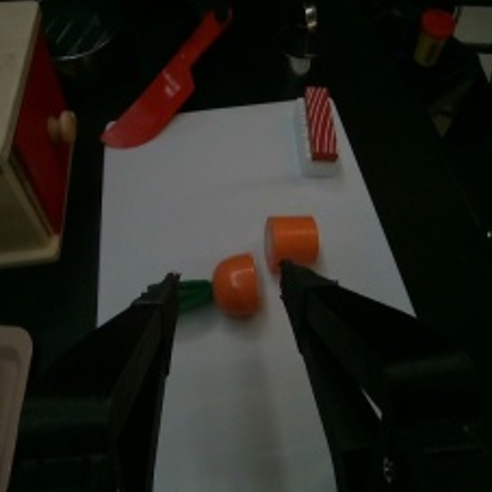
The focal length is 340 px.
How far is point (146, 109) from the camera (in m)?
0.390
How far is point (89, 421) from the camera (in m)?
0.069
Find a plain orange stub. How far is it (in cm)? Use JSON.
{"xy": [287, 237], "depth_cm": 28.5}
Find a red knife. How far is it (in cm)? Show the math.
Pixel: (154, 109)
Endpoints: (162, 72), (188, 94)
Size in the image = sqrt((188 - 162)**2 + (94 - 72)**2) = 34 px
Actual size ~ 4.2 cm
Depth = focal length * actual size / size in the image = 340 * 4.2 / 34 = 42.0 cm
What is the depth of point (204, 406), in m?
0.260
